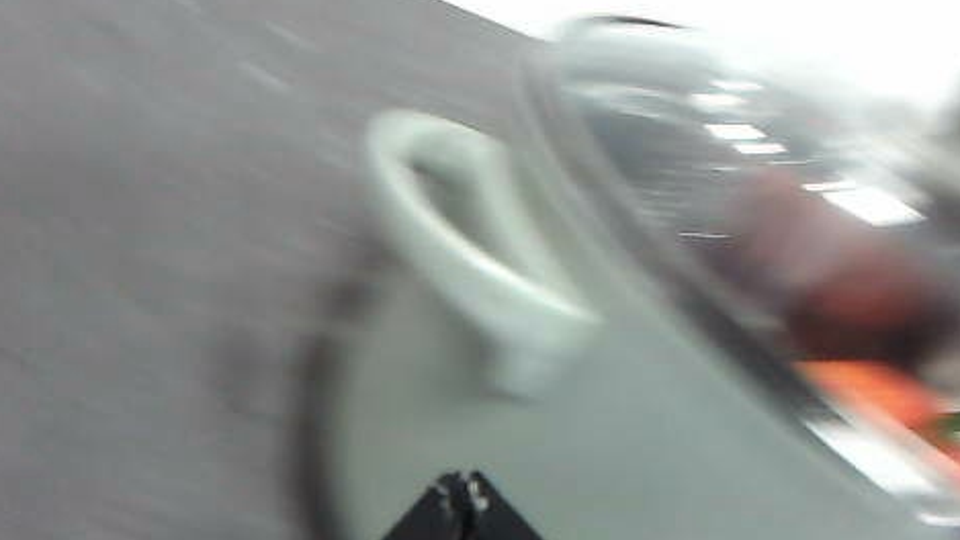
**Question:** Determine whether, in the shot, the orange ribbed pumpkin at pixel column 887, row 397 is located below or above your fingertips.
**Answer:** above

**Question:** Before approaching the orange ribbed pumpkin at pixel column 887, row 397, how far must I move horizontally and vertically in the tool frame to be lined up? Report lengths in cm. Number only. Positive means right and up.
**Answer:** (11.8, -4.1)

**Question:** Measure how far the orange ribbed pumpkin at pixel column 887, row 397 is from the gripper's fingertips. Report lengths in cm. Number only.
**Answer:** 17.4

